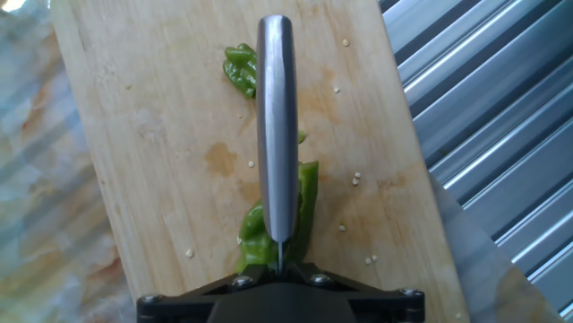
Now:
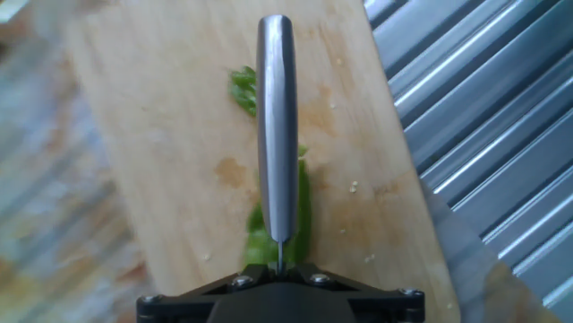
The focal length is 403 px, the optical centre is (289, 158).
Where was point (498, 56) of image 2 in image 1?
[510, 46]
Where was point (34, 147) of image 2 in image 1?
[7, 127]
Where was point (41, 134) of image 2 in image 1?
[16, 113]
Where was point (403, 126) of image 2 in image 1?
[412, 115]
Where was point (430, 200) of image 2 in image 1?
[439, 196]
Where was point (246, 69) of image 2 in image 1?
[243, 46]
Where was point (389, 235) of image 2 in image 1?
[394, 233]
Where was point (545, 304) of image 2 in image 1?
[562, 315]
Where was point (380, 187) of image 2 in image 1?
[385, 180]
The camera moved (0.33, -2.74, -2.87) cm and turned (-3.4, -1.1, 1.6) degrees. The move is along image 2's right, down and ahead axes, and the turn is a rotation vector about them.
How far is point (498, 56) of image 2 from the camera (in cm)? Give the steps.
Match in image 1: (510, 46)
Lens distortion: small
With the camera's turn undone = (510, 46) rotated by (3.4, 1.1, -1.6) degrees = (521, 12)
Shift in y = 12 − 56 = -44 px
Pixels from centre = 12 − 158 = -146 px
Depth = (focal length × move down − pixels from centre × move ahead) / shift = (403 × (-2.74) − (-146) × (-2.87)) / (-44) = (-1104.22 − 419.02) / (-44) = -1523.24 / (-44) = 34.6 cm
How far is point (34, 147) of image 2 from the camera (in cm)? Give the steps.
Match in image 1: (7, 127)
Lens distortion: small
With the camera's turn undone = (7, 127) rotated by (3.4, 1.1, -1.6) degrees = (16, 111)
Shift in y = 111 − 147 = -36 px
Pixels from centre = 111 − 158 = -47 px
Depth = (focal length × move down − pixels from centre × move ahead) / shift = (403 × (-2.74) − (-47) × (-2.87)) / (-36) = (-1104.22 − 134.89) / (-36) = -1239.11 / (-36) = 34.4 cm
